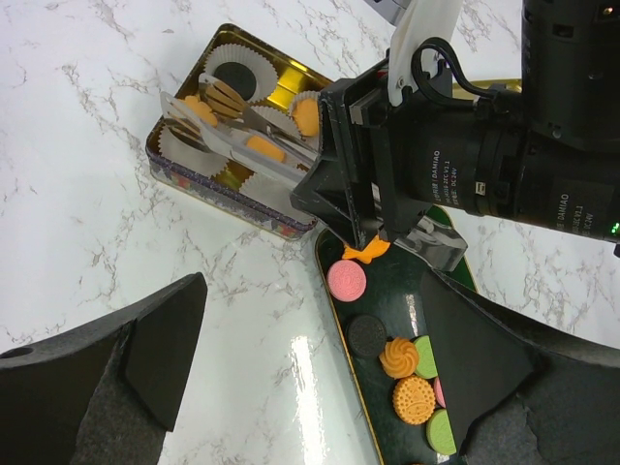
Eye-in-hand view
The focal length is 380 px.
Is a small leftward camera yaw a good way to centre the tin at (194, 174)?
Yes.

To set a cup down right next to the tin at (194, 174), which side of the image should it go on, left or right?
Left.

